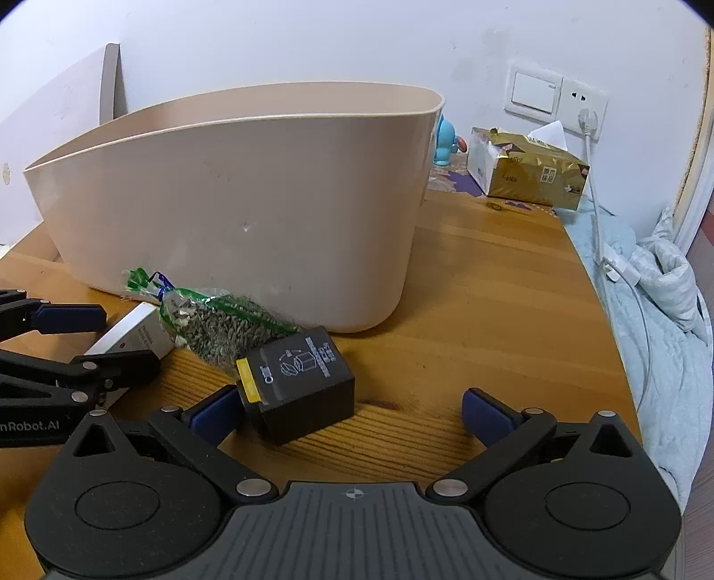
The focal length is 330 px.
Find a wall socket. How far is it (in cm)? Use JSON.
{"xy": [580, 107], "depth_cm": 36.0}
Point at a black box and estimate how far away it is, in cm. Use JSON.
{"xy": [299, 379], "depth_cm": 12.7}
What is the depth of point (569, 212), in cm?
36.8
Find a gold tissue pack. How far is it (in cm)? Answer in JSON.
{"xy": [527, 179], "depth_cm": 32.1}
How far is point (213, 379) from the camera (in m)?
0.163
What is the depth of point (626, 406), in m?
0.148
